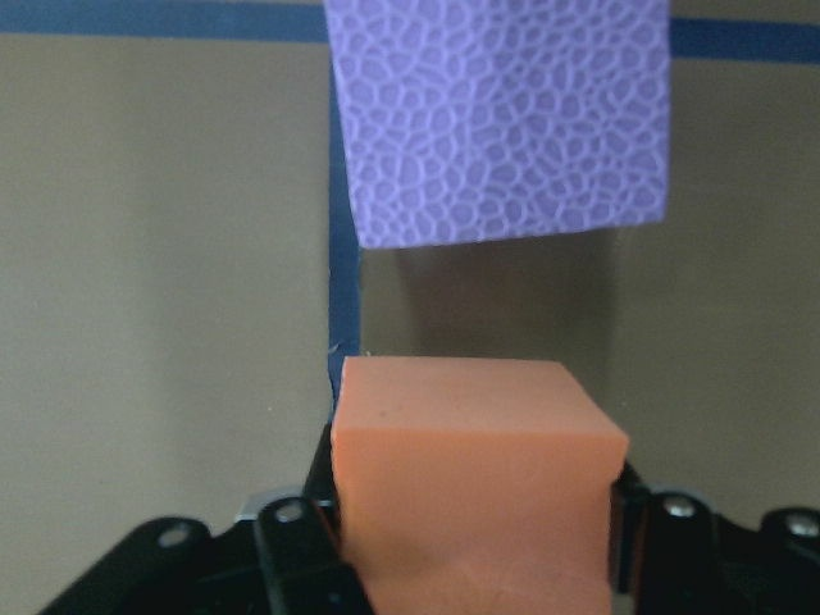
how far is the hand from the orange block @ (477, 467) at the finger tips
In millimetres, please. Just the number.

36

